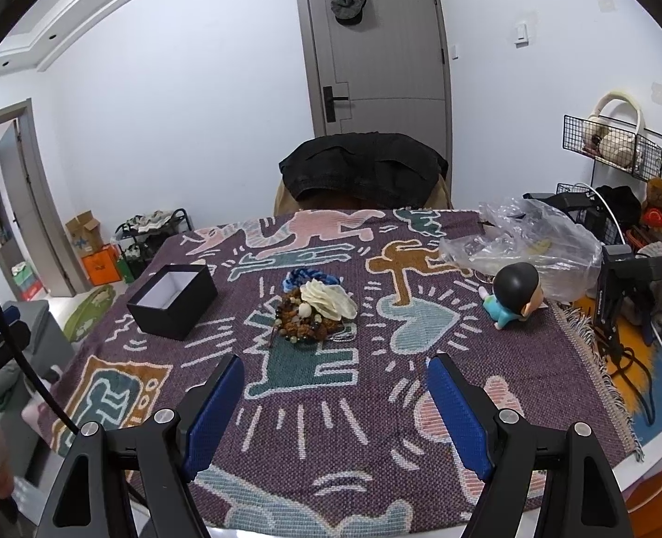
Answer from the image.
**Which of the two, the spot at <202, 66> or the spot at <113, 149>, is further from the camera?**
the spot at <113, 149>

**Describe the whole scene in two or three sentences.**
A table covered with a patterned purple cloth fills most of the view, with a few small items on top and a chair with a dark jacket over it behind. The room has white walls, a door at the back and a doorway on the left. Two black gripper fingers with blue pads reach in from the bottom of the photo.

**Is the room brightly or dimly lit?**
The room is brightly and fairly evenly lit.

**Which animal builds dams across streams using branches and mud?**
The beaver

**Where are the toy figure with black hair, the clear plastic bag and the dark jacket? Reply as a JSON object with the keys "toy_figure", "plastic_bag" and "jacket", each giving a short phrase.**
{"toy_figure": "on the table cloth, in front of the plastic bag", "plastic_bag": "on the table, behind the toy figure", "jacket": "over the back of the chair behind the table"}

